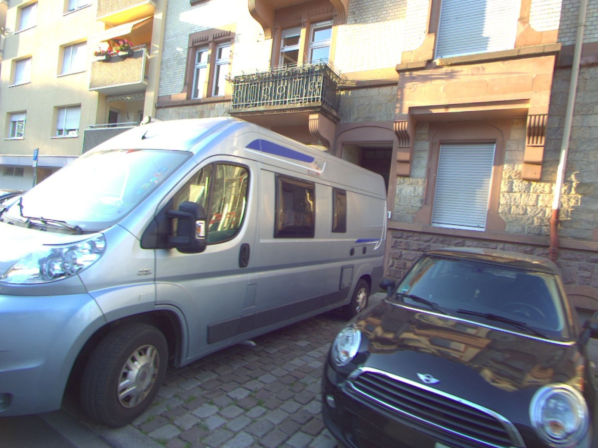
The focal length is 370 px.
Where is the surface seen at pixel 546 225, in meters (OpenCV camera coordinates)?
(4.76, 0.03, 6.98)

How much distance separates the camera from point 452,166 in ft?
26.8

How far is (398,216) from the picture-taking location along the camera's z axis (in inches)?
338

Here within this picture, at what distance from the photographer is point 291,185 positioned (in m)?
4.05

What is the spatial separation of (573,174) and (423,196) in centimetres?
277

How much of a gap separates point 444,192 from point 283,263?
18.4 feet

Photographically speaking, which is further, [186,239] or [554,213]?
[554,213]

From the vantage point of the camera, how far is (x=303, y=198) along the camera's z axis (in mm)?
4674

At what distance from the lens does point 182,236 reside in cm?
265

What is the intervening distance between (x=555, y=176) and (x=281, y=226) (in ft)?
19.2

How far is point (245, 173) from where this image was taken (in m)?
3.49

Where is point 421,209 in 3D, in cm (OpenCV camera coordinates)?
(278, -32, 829)

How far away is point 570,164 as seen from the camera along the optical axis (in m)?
6.84

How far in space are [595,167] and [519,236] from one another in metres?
1.73

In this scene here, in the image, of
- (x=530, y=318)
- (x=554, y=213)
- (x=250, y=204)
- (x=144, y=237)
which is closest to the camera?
(x=144, y=237)

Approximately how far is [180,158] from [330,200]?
225 cm

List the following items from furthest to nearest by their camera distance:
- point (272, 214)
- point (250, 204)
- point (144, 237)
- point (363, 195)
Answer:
point (363, 195) > point (272, 214) > point (250, 204) > point (144, 237)

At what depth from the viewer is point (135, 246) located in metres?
2.54

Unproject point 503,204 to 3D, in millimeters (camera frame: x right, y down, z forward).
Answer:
(4150, -384, 7405)

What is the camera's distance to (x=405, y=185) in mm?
8517

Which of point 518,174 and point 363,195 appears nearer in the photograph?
point 363,195

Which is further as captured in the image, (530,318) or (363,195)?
(363,195)

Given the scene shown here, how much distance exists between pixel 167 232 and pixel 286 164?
1.64 metres
